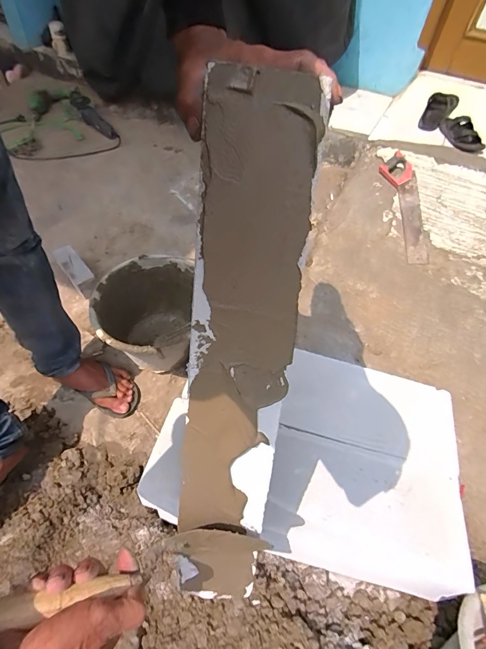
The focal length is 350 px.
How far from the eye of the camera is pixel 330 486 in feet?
2.086

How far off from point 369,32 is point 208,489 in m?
1.841

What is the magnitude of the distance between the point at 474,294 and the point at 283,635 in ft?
3.321

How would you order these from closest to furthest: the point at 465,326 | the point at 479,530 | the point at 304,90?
the point at 304,90 < the point at 479,530 < the point at 465,326

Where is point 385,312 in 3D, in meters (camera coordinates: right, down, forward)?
(0.446, -0.037, 1.108)

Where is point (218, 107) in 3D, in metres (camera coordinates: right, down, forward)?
(-0.018, -0.162, 0.264)

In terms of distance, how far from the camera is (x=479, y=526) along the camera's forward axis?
78.7 centimetres

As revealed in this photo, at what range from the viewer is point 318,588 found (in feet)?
2.230

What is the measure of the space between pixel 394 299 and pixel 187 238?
712mm

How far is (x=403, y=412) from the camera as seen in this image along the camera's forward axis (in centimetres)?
74.1

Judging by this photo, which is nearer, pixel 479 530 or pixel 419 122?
pixel 479 530

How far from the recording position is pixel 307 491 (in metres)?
0.627

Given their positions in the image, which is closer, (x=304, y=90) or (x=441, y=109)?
(x=304, y=90)

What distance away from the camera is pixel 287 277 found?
1.037 feet

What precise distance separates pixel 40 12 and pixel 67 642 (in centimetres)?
218.1

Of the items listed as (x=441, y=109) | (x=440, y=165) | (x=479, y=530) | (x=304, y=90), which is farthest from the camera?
(x=441, y=109)

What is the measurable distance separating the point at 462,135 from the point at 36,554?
1761 millimetres

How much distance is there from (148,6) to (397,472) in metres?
1.727

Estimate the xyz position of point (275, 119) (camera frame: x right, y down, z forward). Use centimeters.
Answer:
(2.5, -15.8, 27.2)

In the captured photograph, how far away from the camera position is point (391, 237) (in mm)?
1207

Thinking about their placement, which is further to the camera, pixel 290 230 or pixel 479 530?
pixel 479 530

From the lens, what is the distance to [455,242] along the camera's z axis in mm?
1187

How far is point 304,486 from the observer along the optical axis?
635 millimetres
